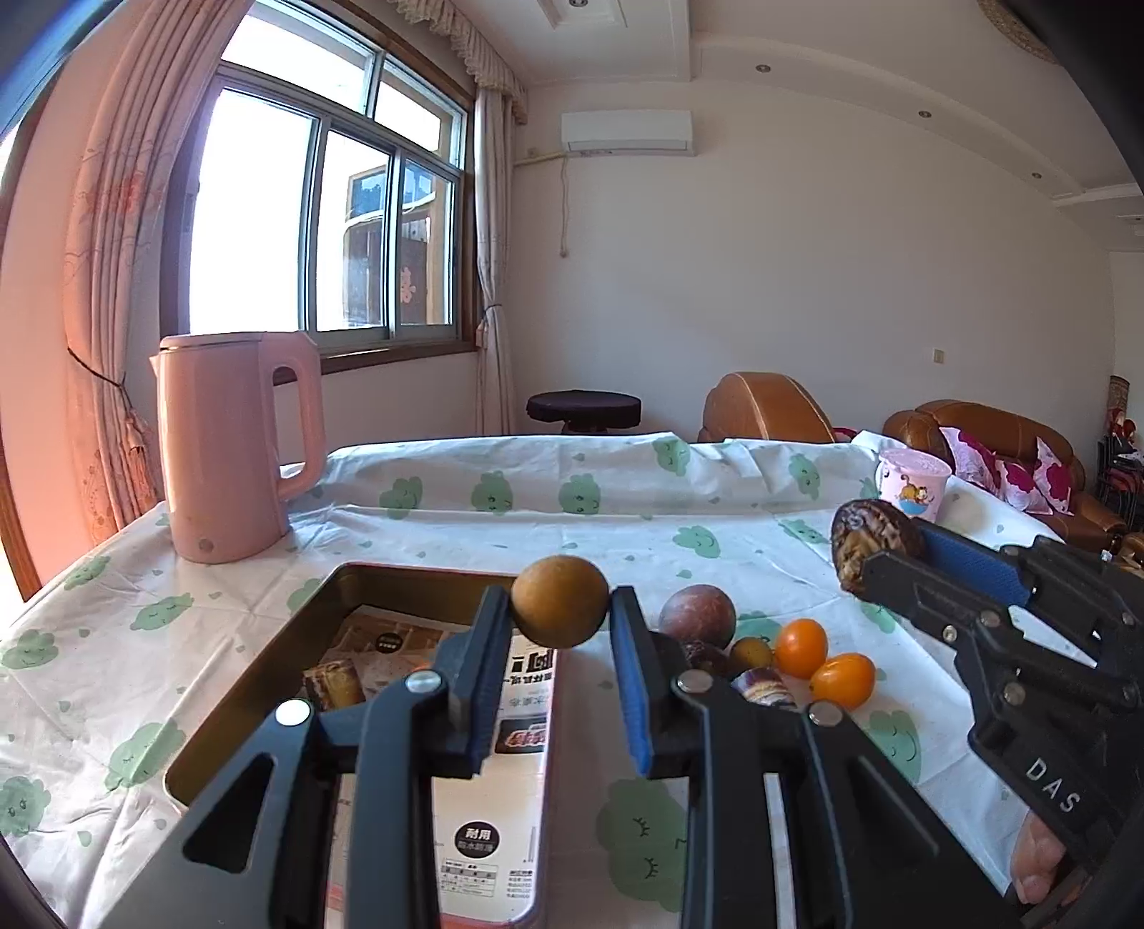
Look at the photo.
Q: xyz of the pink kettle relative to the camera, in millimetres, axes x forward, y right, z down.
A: (320, -307, -1)
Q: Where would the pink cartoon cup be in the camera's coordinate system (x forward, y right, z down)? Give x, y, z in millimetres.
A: (379, 401, -11)
